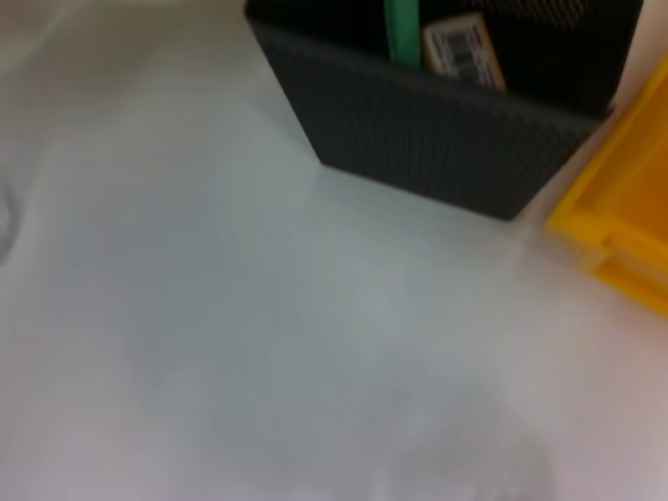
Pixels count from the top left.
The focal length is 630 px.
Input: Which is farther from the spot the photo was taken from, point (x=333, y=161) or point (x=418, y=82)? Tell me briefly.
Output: Looks like point (x=333, y=161).
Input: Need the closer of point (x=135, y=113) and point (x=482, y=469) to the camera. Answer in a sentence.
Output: Point (x=482, y=469) sits closer.
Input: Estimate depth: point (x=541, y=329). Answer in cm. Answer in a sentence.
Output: I'd say 21.0 centimeters.
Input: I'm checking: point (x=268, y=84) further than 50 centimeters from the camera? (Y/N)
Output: N
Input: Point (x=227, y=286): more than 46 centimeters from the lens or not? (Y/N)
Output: N
